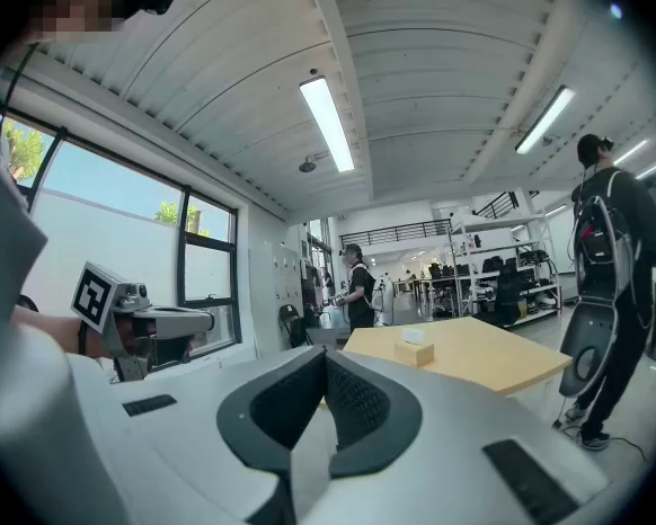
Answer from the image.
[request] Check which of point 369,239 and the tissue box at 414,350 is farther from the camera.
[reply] point 369,239
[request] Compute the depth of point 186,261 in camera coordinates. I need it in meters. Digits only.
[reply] 1.71
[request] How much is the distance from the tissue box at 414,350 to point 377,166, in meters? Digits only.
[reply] 2.50
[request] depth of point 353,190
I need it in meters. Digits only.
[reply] 2.99
